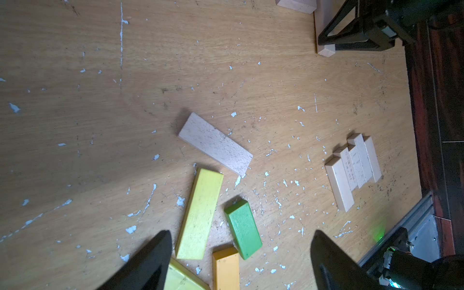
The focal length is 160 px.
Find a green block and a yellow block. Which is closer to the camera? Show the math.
Green block: pixel (239, 214), depth ≈ 19.9 cm
Yellow block: pixel (192, 240), depth ≈ 17.4 cm
Compare the depths: 17.4 < 19.9
Closer to the camera: yellow block
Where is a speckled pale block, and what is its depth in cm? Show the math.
Pixel: (199, 133)
Endpoints: (185, 124), (249, 164)
Size in pixels = sqrt((249 - 185)^2 + (164 - 124)^2) = 75 px
True size ≈ 8.9 cm
Distance from the camera = focal length * true size / size in pixels = 160 * 8.9 / 75 = 19.0 cm
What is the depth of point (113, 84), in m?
0.156
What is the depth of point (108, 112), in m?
0.154
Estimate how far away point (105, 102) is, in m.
0.153
